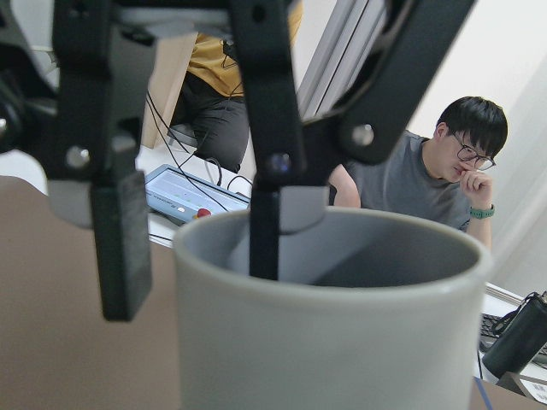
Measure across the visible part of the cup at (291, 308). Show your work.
Actual size ~ 8.0 cm
Edge pixels: (178, 308), (480, 308)
Size in pixels = 480 - 178 = 302 px
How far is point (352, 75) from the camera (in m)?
0.46
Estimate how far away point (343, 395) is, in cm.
8.9
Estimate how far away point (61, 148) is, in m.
0.10
